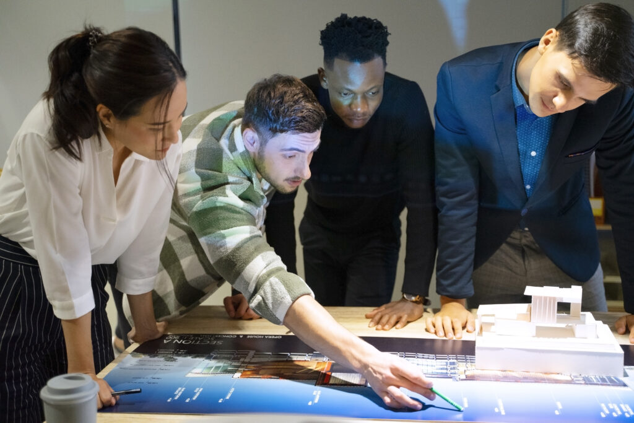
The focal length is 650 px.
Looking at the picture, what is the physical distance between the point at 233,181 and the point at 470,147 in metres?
0.59

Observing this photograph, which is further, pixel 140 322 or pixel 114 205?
pixel 140 322

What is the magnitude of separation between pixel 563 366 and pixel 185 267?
34.3 inches

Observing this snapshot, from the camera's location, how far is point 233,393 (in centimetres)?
123

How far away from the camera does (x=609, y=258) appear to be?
69.8 inches

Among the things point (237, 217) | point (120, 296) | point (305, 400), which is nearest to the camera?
point (305, 400)

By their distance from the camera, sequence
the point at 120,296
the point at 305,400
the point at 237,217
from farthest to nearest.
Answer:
the point at 120,296 → the point at 237,217 → the point at 305,400

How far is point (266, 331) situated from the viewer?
5.13 feet

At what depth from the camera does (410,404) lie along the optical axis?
1167 millimetres

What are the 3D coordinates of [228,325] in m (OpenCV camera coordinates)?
(-0.22, 0.28, 1.61)

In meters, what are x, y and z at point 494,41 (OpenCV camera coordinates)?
(0.43, -0.42, 1.59)

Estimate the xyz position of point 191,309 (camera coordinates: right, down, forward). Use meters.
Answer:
(-0.32, 0.25, 1.64)

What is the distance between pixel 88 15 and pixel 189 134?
46 cm

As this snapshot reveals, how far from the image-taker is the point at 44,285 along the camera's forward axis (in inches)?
47.1

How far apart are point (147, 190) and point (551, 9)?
104 cm

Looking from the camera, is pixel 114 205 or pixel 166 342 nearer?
pixel 114 205

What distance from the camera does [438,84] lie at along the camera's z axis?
5.27ft

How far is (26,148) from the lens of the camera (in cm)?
112

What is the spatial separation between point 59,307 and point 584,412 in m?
0.97

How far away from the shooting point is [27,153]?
44.0 inches

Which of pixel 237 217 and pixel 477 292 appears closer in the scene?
pixel 237 217

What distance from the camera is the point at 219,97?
165 centimetres

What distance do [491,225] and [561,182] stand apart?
20 centimetres
